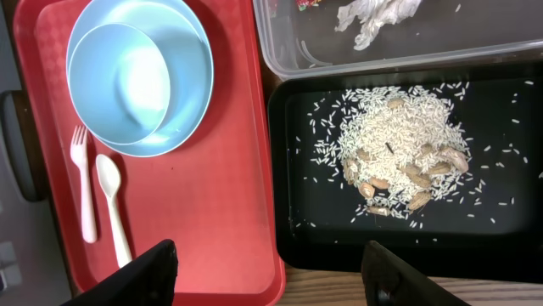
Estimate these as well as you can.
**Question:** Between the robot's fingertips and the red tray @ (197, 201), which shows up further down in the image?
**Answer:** the robot's fingertips

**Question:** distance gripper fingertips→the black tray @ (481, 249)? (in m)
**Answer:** 0.282 m

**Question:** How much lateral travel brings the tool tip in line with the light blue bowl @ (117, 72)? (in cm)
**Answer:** left 17.9 cm

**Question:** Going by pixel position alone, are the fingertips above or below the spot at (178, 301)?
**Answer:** above

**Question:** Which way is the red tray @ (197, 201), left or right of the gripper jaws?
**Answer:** left

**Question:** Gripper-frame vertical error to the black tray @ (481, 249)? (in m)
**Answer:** down 0.129 m

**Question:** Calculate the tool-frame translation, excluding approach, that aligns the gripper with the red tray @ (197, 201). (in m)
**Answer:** left 0.087 m, down 0.119 m

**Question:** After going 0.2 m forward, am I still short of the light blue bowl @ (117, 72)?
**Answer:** yes

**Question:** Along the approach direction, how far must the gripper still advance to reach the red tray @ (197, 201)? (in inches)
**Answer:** 8.0 in

